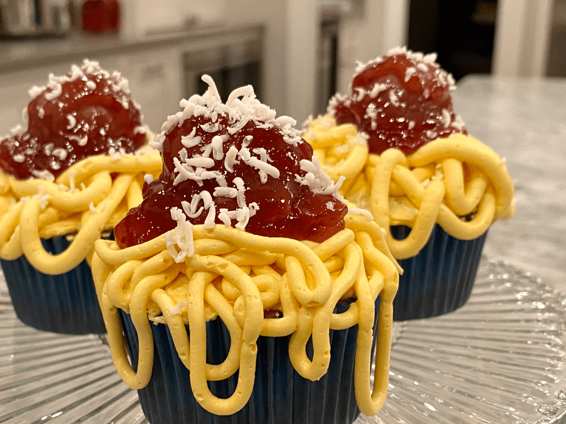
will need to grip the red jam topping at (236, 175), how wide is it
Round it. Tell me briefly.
I'd say 5 centimeters.
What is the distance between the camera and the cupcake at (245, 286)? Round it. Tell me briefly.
27 centimeters, roughly.
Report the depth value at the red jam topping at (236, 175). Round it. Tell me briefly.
About 28 centimeters from the camera.
